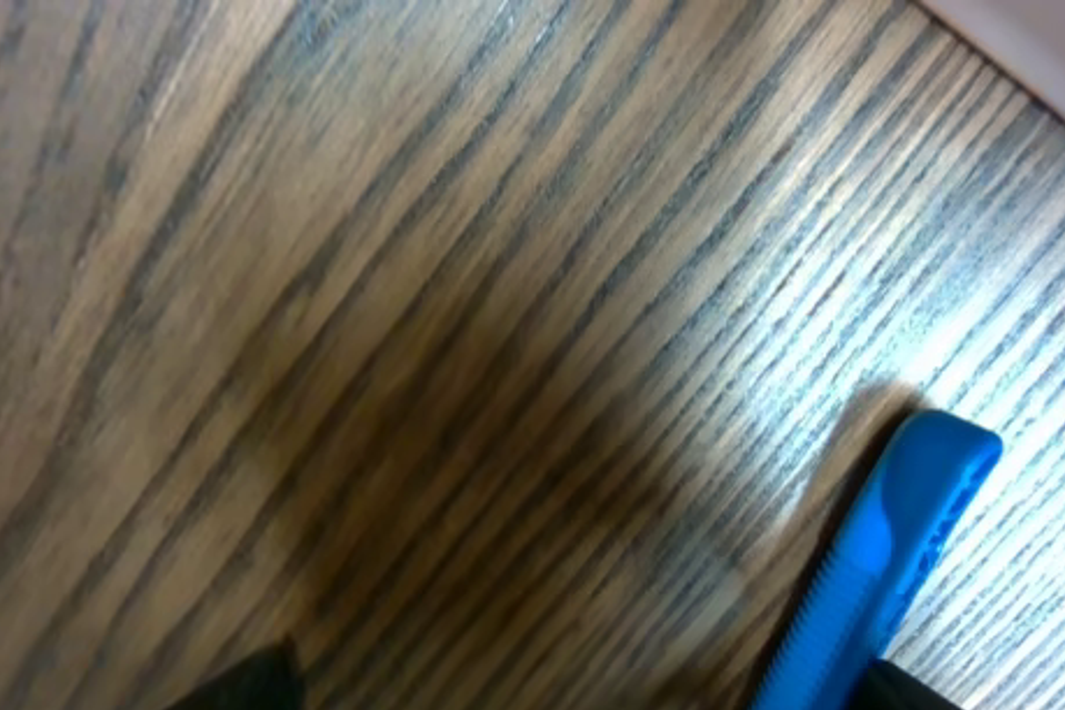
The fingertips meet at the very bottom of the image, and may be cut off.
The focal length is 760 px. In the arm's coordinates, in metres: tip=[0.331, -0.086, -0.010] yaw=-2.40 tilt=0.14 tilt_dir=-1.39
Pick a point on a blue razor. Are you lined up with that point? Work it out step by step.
Blue razor: at (938, 455)
Going straight down, the gripper lands at: (565, 661)
Gap right in the picture ~ 0.042 m
Gap up in the picture ~ 0.031 m
Picture right, in the arm's axes = (cos(yaw), sin(yaw)) = (cos(-2.40), sin(-2.40)) = (-0.737, -0.675)
Picture up, in the arm's axes = (-sin(yaw), cos(yaw)) = (0.675, -0.737)
Move = gap right * picture right + gap up * picture up = 0.042 * (-0.737, -0.675) + 0.031 * (0.675, -0.737) = (-0.010, -0.051) m
New position = tip + move = (0.331, -0.086) + (-0.010, -0.051) = (0.321, -0.137) m
Length of the move = sqrt((-0.010)**2 + (-0.051)**2) = 0.052 m
Lined up (within 0.02 m)? 0.052 >= 0.02, so no
